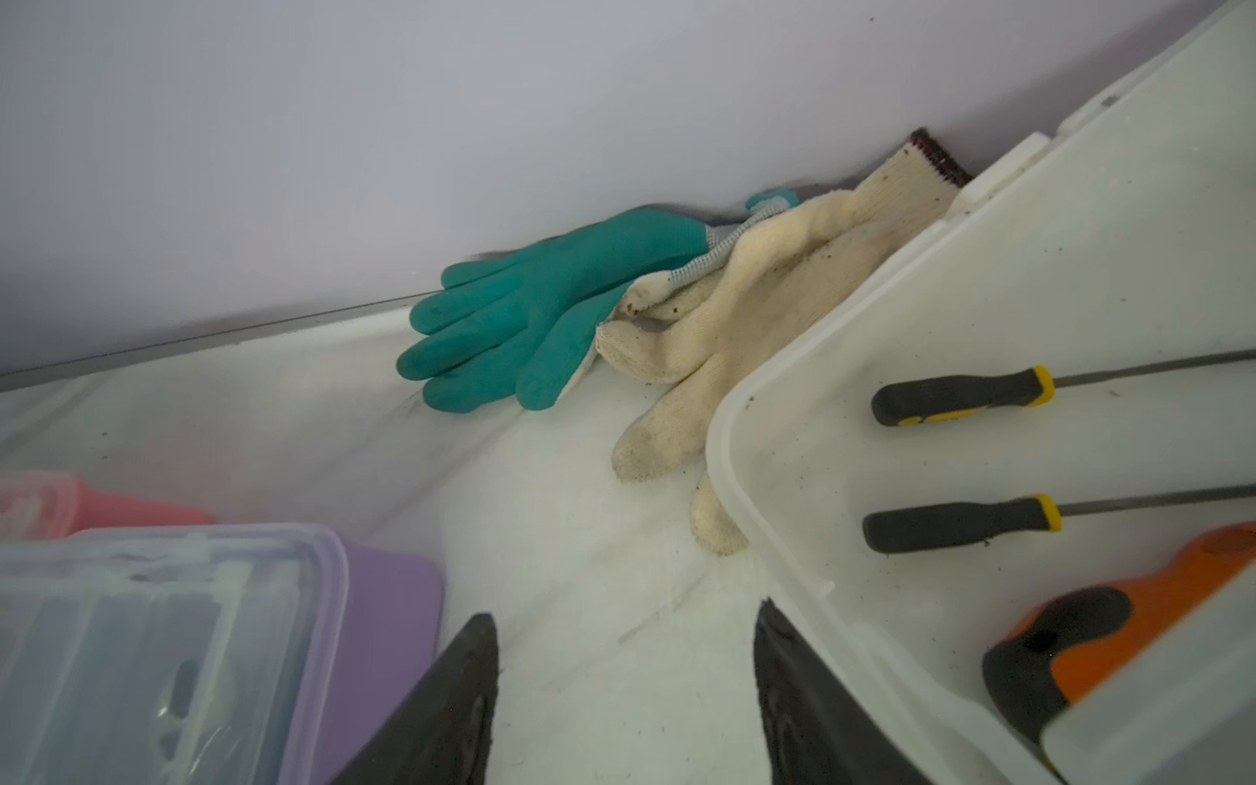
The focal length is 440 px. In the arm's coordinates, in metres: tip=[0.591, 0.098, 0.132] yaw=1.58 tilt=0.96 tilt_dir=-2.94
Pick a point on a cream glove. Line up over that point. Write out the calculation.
Cream glove: at (734, 326)
Going straight down, the gripper lands at: (689, 632)
Error right in the image ~ 0.034 m
Error up in the image ~ 0.127 m
Image right, in the arm's axes = (cos(yaw), sin(yaw)) = (cos(1.58), sin(1.58)) = (-0.009, 1.000)
Image up, in the arm's axes = (-sin(yaw), cos(yaw)) = (-1.000, -0.009)
Move = error right * image right + error up * image up = 0.034 * (-0.009, 1.000) + 0.127 * (-1.000, -0.009) = (-0.127, 0.033) m
Target = tip + move = (0.591, 0.098) + (-0.127, 0.033) = (0.464, 0.131) m
Distance to move = sqrt((-0.127)**2 + 0.033**2) = 0.131 m
Lined up to begin with (within 0.02 m)? 0.131 >= 0.02, so no
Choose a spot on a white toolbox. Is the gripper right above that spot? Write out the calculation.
White toolbox: at (1019, 237)
Going straight down, the gripper lands at: (689, 632)
Error right in the image ~ 0.172 m
Error up in the image ~ 0.159 m
Image right, in the arm's axes = (cos(yaw), sin(yaw)) = (cos(1.58), sin(1.58)) = (-0.009, 1.000)
Image up, in the arm's axes = (-sin(yaw), cos(yaw)) = (-1.000, -0.009)
Move = error right * image right + error up * image up = 0.172 * (-0.009, 1.000) + 0.159 * (-1.000, -0.009) = (-0.161, 0.171) m
Target = tip + move = (0.591, 0.098) + (-0.161, 0.171) = (0.430, 0.269) m
Distance to move = sqrt((-0.161)**2 + 0.171**2) = 0.235 m
Lined up (within 0.02 m)? 0.235 >= 0.02, so no
